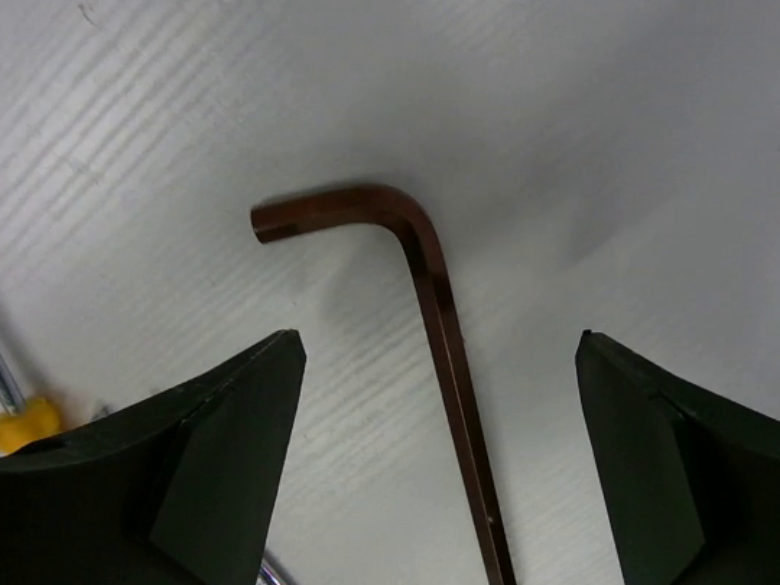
The orange screwdriver handle near (23,423) lies roughly 120 mm from the fingertips.
Ignoring sideways offset, the dark hex key near (334,207) is ahead of the fingertips along the approach axis by 30 mm.
In the photo, the dark hex key near (334,207) is found to the left of the gripper.
